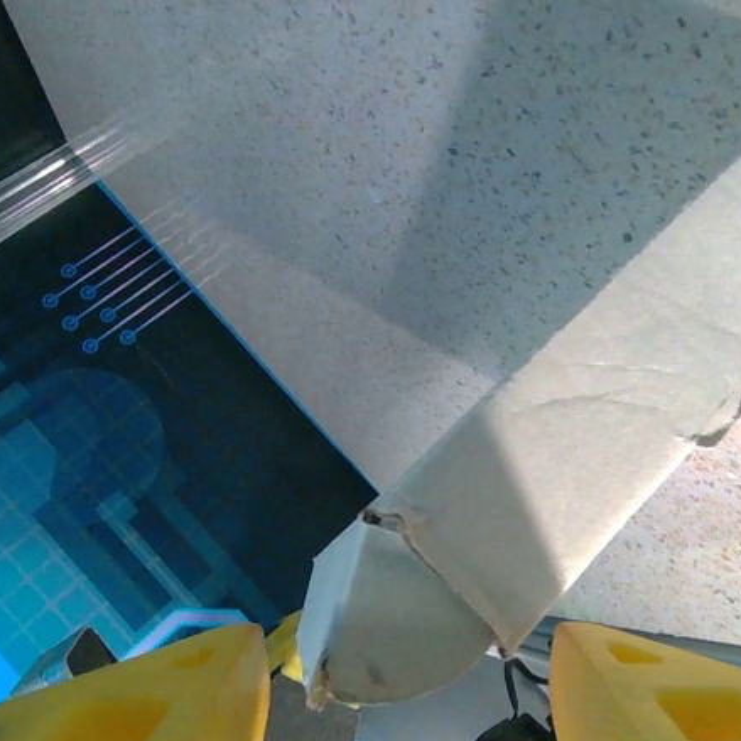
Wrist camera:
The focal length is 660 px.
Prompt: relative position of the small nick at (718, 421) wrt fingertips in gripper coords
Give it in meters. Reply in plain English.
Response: Using the gripper's own axes, the move from the fingertips to the small nick at (718, 421) is 0.050 m to the right, 0.024 m up and 0.027 m forward.

